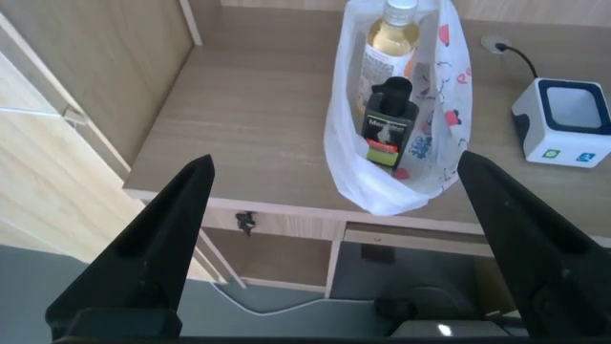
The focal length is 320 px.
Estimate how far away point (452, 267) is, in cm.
111.0
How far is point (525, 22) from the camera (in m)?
0.67
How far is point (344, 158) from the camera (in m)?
0.38
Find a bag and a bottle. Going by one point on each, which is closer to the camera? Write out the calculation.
Bag: at (387, 194), depth ≈ 36.0 cm
Bottle: at (393, 37), depth ≈ 40.2 cm
Comparison: 36.0 < 40.2
Closer to the camera: bag
